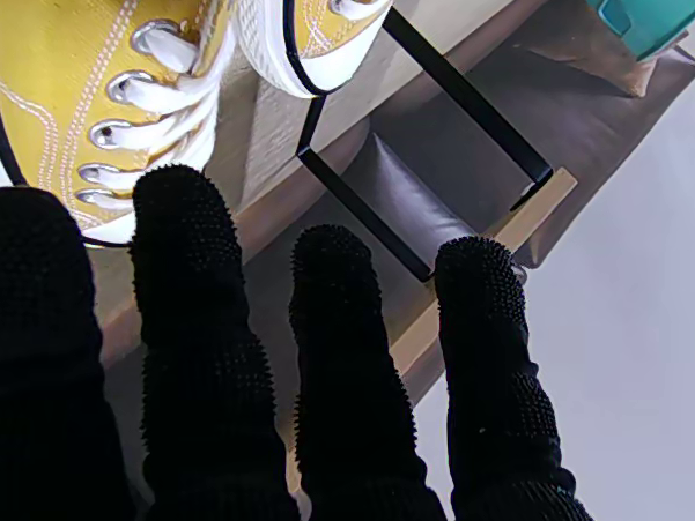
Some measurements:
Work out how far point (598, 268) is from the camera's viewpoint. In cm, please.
59.1 cm.
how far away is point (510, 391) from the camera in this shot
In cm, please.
10.9 cm.
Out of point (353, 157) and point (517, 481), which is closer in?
Point (517, 481).
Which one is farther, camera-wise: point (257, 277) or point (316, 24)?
Point (257, 277).
